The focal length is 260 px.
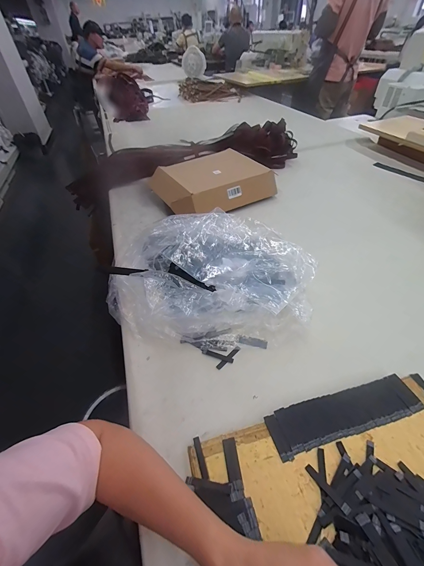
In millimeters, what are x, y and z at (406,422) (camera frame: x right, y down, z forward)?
(296, 211, 387)

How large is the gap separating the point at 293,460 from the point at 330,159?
3.973 ft

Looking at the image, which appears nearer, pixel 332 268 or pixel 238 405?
pixel 238 405

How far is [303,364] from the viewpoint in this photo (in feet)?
1.51

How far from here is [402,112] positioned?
1374mm

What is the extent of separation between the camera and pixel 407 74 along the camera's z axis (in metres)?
1.51

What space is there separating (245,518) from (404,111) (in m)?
1.90

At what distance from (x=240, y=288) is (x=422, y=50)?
2.12 metres

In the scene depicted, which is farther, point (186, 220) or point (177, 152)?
point (177, 152)

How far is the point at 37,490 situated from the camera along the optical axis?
0.754 feet

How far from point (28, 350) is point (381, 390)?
1.74 metres

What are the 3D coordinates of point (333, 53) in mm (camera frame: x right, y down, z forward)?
(997, -1890, 2102)

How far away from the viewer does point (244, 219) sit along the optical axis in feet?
2.18

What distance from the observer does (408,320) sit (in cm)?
56.7

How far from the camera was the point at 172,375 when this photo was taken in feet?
1.49

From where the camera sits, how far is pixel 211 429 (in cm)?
39.4

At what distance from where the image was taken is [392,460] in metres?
0.35

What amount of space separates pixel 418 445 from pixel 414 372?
0.443 feet

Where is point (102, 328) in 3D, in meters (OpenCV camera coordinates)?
(-0.708, 0.297, 1.657)

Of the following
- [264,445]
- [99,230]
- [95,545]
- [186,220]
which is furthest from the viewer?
[99,230]

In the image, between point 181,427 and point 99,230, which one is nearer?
point 181,427

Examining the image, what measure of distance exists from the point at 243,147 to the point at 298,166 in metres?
0.25

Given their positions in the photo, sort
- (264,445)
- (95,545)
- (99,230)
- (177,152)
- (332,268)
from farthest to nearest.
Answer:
(99,230) → (177,152) → (332,268) → (95,545) → (264,445)
